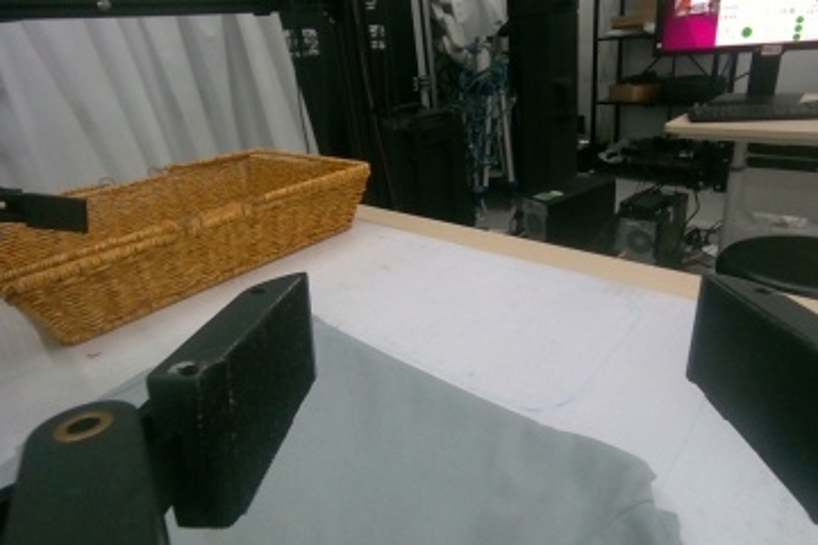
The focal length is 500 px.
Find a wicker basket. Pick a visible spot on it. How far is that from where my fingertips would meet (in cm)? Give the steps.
Where the fingertips would meet: pixel (495, 300), depth ≈ 11.2 cm
Wicker basket: pixel (194, 223), depth ≈ 49.5 cm
Ahead = object depth - fingertip depth = 49.5 - 11.2 = 38.3 cm
Right of the fingertips ≈ -27.2 cm
Down from the fingertips ≈ -5.4 cm
Total distance = √(ahead² + right² + down²) = √(38.3² + (-27.2)² + (-5.4)²) = 47.3 cm
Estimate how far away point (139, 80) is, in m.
1.665
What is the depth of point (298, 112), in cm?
200.3
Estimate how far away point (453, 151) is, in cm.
228.6
